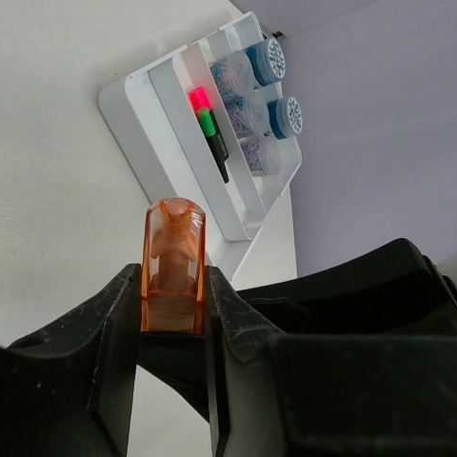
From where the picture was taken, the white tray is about four hundred thirty-four millimetres away.
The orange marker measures twenty-one millimetres across.
